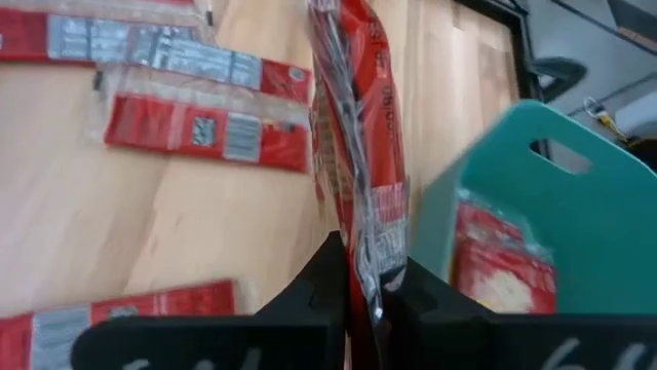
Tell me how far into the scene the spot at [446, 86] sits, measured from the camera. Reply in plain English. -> From the lens, the spot at [446, 86] is about 0.407 m away.
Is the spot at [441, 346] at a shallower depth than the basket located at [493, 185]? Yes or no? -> Yes
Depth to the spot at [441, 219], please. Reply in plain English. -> The spot at [441, 219] has a depth from the camera of 0.263 m.
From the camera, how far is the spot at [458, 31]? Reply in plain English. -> The spot at [458, 31] appears at a camera distance of 0.458 m.
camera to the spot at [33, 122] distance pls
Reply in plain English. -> The distance between the lens and the spot at [33, 122] is 0.235 m.
